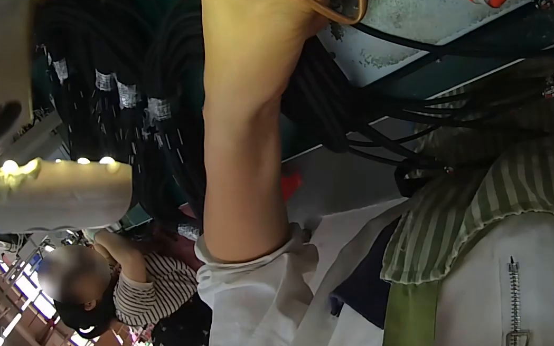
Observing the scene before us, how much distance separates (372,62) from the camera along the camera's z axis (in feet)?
0.65

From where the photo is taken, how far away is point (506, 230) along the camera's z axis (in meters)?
0.13

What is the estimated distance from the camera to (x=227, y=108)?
16.7 cm

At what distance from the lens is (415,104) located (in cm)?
21.9

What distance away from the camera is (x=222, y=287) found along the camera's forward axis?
28.5 cm

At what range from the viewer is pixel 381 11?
0.17 meters

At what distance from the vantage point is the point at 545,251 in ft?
0.38

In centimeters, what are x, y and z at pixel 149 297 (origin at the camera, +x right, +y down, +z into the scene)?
(-44.8, 42.1, 98.9)

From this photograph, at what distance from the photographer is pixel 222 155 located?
0.637ft

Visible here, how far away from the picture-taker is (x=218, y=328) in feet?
0.89
